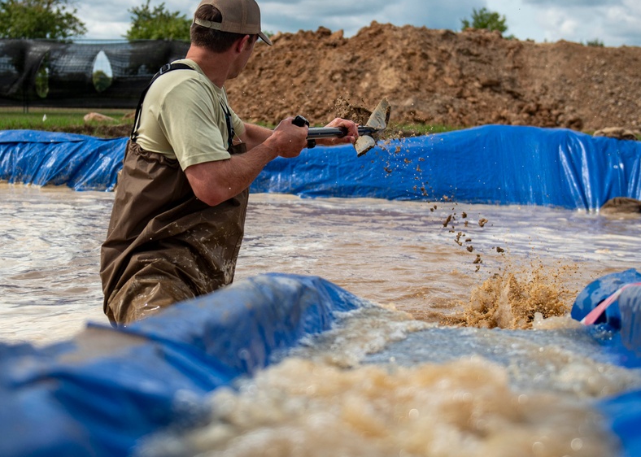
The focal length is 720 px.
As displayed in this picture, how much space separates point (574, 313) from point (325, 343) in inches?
39.1

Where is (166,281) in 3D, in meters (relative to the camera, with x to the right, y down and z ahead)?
(-0.54, 0.19, 2.55)

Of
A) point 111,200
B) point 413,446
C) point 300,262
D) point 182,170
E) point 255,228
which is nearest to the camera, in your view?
point 413,446

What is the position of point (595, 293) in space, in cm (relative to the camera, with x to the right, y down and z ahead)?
(91, 22, 239)

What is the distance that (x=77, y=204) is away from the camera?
8.85m

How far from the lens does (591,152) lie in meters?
9.95

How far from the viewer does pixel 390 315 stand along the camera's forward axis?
2391mm

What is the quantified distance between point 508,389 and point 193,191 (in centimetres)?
152

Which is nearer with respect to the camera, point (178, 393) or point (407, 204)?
point (178, 393)

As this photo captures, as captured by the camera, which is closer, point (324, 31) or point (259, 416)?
point (259, 416)

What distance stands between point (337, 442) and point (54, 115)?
20336 mm

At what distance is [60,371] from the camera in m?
1.17

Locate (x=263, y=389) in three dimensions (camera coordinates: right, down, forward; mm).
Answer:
(-111, 315, 1428)

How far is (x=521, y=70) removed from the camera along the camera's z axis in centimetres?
2248

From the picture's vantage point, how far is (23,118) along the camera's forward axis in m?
17.5

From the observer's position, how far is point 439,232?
7.59 m

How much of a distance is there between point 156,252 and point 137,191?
9.1 inches

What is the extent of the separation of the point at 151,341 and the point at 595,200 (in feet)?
30.4

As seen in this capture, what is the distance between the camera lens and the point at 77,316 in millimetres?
4194

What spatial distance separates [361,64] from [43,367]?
64.2 ft

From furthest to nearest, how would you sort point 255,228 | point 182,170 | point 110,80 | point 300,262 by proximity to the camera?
point 110,80 → point 255,228 → point 300,262 → point 182,170

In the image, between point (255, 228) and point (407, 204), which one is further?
point (407, 204)

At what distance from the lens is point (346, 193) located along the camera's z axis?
10343 millimetres
